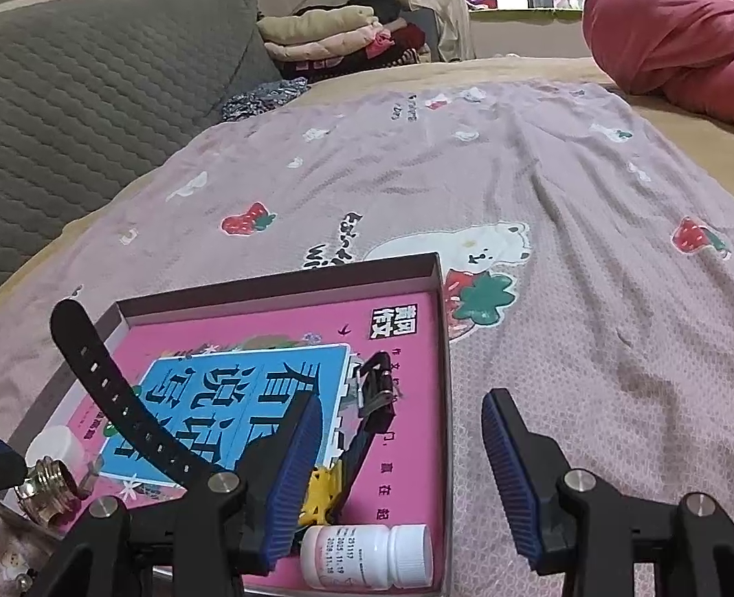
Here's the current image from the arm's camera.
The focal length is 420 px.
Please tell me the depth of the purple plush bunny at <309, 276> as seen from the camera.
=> purple plush bunny not visible
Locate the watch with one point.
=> <148, 416>
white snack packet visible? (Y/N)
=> N
